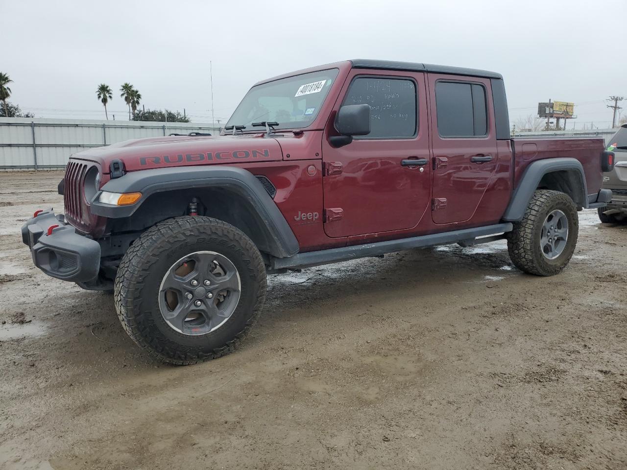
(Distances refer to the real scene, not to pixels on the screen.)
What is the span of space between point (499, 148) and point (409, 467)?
3.39m

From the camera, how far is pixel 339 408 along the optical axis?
2607mm

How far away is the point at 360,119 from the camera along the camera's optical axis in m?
3.41

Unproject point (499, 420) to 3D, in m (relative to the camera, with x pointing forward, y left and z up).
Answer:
(2.48, -0.92, -0.92)

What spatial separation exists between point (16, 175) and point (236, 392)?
20.4 metres

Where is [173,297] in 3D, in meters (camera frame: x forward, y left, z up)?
(3.18, 0.89, -0.40)

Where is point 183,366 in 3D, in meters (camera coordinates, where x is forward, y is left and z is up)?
(3.14, 0.82, -0.83)

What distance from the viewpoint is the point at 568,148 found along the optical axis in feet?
17.2

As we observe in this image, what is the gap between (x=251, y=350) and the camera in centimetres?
338

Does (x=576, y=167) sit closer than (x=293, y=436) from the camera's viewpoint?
No

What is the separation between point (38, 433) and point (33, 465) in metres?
0.28

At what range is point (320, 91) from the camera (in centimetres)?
380

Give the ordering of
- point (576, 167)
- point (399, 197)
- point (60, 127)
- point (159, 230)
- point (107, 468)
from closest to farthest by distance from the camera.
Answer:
point (107, 468), point (159, 230), point (399, 197), point (576, 167), point (60, 127)

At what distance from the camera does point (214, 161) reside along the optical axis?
3.18 metres

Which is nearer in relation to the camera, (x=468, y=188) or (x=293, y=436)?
(x=293, y=436)

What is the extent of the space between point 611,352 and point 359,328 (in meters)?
1.68

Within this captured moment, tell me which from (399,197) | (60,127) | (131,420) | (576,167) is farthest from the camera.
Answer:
(60,127)

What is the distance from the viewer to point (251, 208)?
11.0 ft

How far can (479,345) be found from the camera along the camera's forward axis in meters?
3.42

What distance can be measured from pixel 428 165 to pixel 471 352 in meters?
1.60

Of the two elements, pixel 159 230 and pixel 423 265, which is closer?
pixel 159 230

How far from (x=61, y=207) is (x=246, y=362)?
8368 millimetres

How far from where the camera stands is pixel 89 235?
322cm
